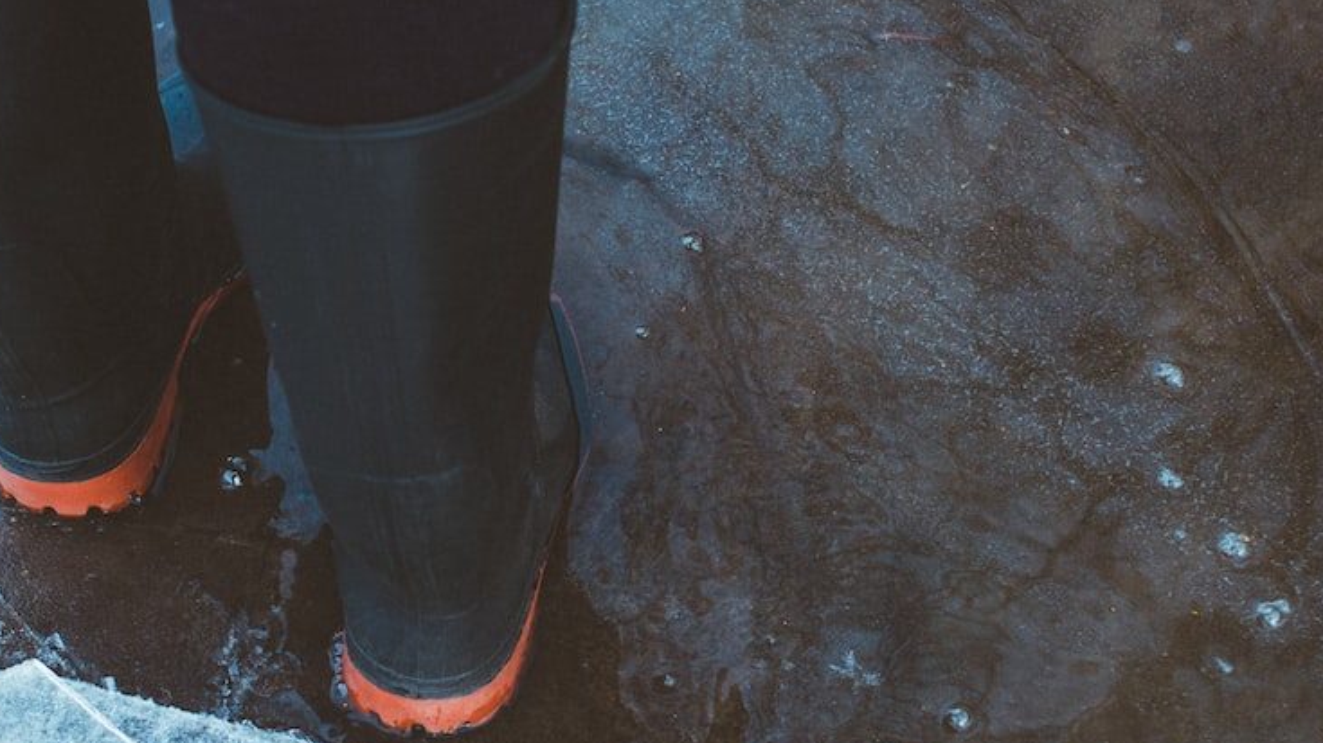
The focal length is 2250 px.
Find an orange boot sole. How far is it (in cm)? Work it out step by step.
Location: (135, 463)
Edges: (58, 515), (245, 276)
Span in pixels = sqrt((245 - 58)**2 + (515 - 276)**2) = 303 px
Real span ~ 19.1 cm
Distance from the camera = focal length * real span / span in pixels = 2250 * 19.1 / 303 = 141.8 cm
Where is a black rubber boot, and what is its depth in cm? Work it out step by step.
Location: (418, 375)
Edges: (395, 126), (452, 731)
Span in pixels = sqrt((452 - 395)**2 + (731 - 126)**2) = 608 px
Real span ~ 30.0 cm
Distance from the camera = focal length * real span / span in pixels = 2250 * 30.0 / 608 = 111.0 cm
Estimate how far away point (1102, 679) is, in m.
1.341
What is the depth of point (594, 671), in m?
1.361
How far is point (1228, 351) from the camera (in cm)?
147.8
